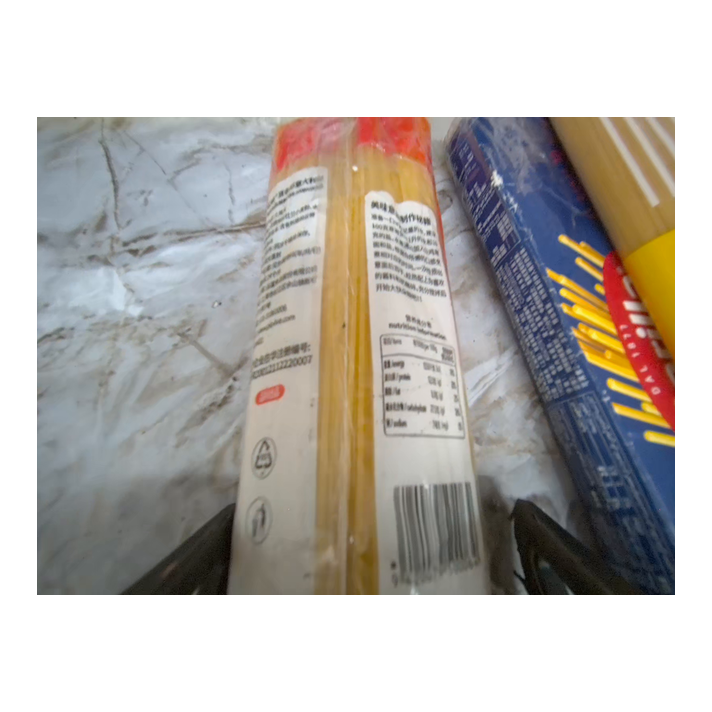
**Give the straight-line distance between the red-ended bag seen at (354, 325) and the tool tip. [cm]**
6.4 cm

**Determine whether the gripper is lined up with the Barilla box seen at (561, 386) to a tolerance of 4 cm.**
No

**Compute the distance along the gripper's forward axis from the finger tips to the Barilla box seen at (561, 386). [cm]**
2.1 cm

